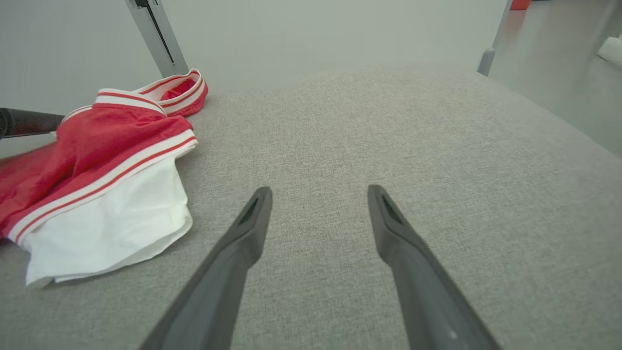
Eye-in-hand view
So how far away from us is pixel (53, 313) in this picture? 144 millimetres
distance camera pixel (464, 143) 227 millimetres
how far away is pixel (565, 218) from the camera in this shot 165 millimetres
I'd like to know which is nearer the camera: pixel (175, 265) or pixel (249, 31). pixel (175, 265)
